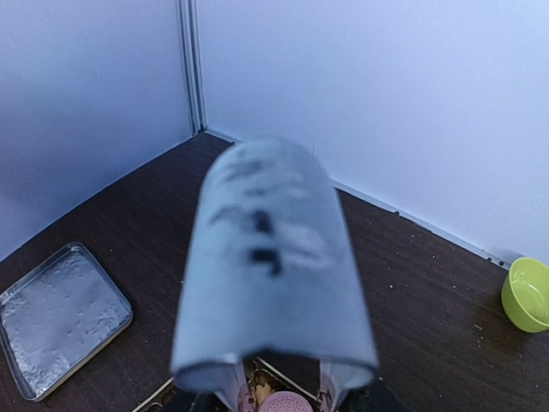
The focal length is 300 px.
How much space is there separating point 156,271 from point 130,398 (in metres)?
0.169

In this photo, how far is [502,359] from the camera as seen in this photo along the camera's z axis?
257 mm

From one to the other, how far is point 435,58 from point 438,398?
410 millimetres

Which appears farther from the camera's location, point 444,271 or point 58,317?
point 444,271

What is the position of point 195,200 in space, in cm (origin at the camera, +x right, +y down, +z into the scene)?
(-12.9, -0.9, 47.2)

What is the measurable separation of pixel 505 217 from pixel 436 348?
0.230 m

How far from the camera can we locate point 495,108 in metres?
0.296

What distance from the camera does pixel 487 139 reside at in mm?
323

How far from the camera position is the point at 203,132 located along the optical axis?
2.242ft

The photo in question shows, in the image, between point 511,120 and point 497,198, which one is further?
point 497,198

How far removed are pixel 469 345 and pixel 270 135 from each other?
49.4 cm

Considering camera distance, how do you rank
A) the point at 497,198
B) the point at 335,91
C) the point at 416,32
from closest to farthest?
the point at 416,32, the point at 497,198, the point at 335,91

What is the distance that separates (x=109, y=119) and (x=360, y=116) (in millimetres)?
459

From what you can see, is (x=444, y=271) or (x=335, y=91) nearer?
(x=444, y=271)

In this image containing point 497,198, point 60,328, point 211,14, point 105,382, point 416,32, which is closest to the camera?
point 105,382

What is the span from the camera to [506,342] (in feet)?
0.895

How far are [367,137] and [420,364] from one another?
1.105 feet

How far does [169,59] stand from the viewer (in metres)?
0.550

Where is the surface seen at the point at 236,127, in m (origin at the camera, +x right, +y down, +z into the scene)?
(-0.081, -0.169, 0.624)

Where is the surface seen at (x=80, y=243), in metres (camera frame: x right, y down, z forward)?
(-0.291, 0.057, 0.378)

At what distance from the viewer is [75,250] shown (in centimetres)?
37.9

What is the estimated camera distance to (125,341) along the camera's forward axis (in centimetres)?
28.7

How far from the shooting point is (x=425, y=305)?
0.329m
